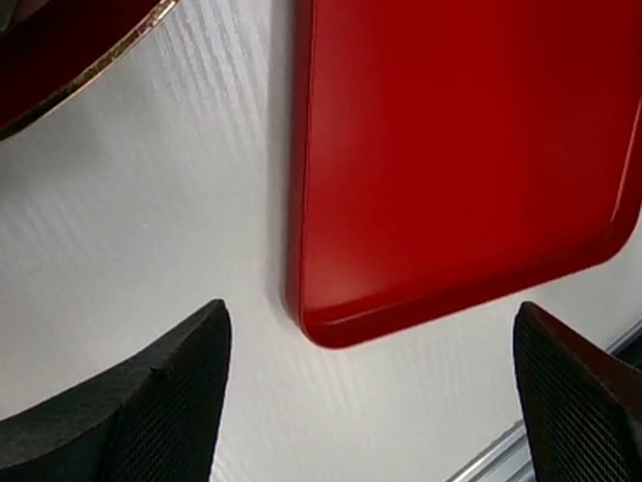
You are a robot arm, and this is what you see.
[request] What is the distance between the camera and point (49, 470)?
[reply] Point (49, 470) sits about 2.7 in away.
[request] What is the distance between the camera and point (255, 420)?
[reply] Point (255, 420) sits about 10.1 in away.
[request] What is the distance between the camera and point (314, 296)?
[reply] Point (314, 296) sits about 9.7 in away.
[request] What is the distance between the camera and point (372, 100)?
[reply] Point (372, 100) sits about 8.6 in away.
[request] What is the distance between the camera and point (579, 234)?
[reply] Point (579, 234) sits about 12.6 in away.
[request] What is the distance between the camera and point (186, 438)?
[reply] Point (186, 438) sits about 4.5 in away.
